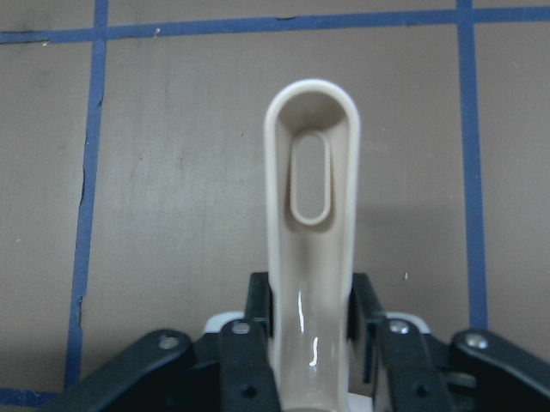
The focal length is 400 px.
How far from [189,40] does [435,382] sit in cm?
24.8

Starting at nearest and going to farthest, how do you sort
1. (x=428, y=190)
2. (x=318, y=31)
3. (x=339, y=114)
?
(x=339, y=114)
(x=428, y=190)
(x=318, y=31)

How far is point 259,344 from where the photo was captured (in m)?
0.098

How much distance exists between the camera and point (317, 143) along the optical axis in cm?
24.0

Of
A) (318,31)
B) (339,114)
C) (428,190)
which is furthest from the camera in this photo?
(318,31)

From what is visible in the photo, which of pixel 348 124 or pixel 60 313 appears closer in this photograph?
pixel 348 124

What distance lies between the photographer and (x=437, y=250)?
0.224 m

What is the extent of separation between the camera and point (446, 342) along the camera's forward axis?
0.706 feet

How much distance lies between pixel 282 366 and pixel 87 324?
0.143 metres

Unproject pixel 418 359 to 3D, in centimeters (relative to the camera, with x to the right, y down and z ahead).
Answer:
(3.2, 3.5, 9.1)

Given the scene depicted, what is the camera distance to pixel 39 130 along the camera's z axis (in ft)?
0.872

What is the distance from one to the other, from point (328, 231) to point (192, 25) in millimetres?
179

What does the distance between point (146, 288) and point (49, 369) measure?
7.7 centimetres

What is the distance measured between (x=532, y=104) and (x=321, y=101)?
154 mm

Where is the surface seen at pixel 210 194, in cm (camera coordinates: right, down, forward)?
(-4.2, -0.6, 24.5)

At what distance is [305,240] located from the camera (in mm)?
167

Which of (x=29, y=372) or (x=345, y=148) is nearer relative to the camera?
(x=345, y=148)

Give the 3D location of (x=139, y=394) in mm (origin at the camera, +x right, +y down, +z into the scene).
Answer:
(-31, 42, 88)

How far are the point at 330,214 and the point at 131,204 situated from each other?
140 millimetres

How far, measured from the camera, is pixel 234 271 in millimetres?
236

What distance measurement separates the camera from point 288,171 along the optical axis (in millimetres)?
162

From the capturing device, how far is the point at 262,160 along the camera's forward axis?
0.244m

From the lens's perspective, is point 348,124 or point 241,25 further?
point 241,25
